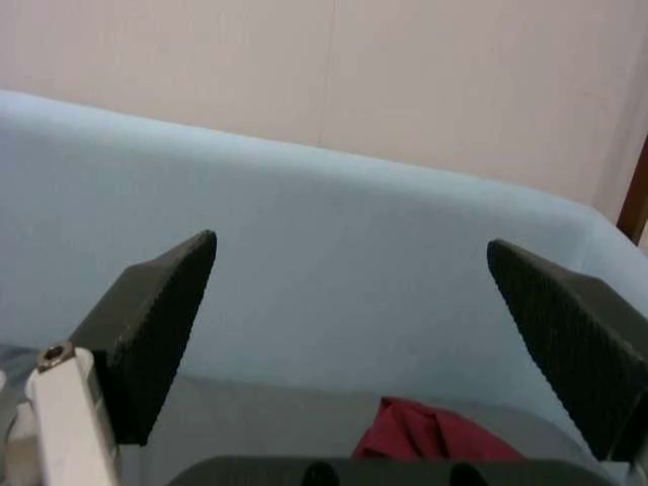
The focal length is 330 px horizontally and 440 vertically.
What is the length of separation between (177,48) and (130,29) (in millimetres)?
95

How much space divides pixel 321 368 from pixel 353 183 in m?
0.316

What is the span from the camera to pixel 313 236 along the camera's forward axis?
2.211 feet

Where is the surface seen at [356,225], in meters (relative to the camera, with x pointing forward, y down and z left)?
(0.675, -0.033, -0.073)

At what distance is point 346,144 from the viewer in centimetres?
75.5

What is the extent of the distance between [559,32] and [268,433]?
2.833 ft

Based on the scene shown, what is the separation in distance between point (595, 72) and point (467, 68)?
0.304 m

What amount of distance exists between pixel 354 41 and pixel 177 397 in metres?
0.634

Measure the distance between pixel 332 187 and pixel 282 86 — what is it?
0.676 feet

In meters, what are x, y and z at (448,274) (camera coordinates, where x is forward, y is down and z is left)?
(0.706, 0.046, -0.274)

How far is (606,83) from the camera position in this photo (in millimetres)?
743

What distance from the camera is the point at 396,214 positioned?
675 mm

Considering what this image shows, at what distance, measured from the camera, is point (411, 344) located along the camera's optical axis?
73.6cm

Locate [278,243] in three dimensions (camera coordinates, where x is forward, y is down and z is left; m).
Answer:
(0.672, -0.005, 0.087)

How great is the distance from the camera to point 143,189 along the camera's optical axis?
0.626m

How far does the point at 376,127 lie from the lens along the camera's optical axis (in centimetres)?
74.9

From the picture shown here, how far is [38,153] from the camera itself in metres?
0.594

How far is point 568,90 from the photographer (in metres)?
0.750
